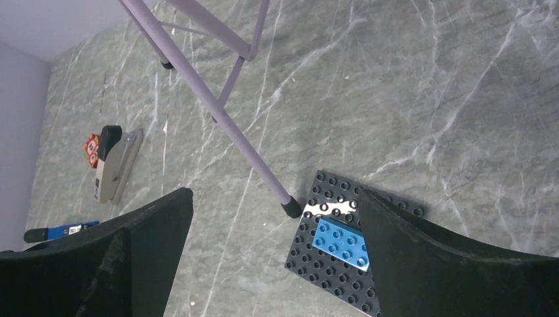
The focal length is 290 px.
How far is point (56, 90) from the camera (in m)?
0.764
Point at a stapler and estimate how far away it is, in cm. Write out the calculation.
Position in the image: (119, 145)
Endpoints: (108, 200), (122, 131)
Size in pixels = sqrt((122 - 108)^2 + (200 - 131)^2) = 70 px
Real size: about 13.7 cm
Distance from the camera = focal length * real size / size in pixels = 290 * 13.7 / 70 = 56.8 cm
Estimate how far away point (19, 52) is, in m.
0.779
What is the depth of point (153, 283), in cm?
10.5
